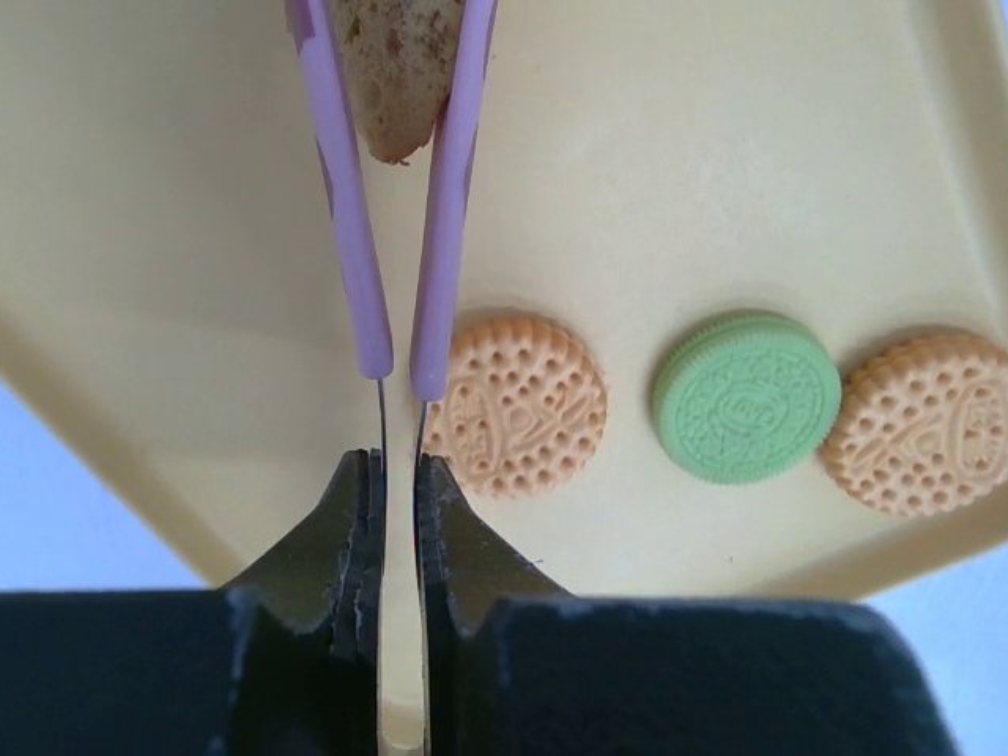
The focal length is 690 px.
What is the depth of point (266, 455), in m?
0.192
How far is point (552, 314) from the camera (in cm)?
16.9
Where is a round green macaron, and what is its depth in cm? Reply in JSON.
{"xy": [745, 397], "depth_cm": 16.9}
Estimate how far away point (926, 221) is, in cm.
15.4
